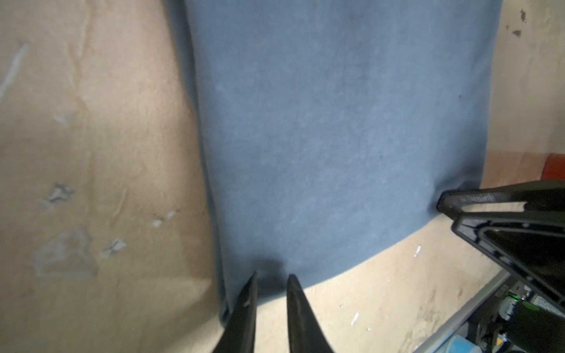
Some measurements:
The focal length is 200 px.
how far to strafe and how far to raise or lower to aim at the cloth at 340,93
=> 3.1 cm to the right; 7.7 cm up
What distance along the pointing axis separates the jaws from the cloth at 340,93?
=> 3.0 cm
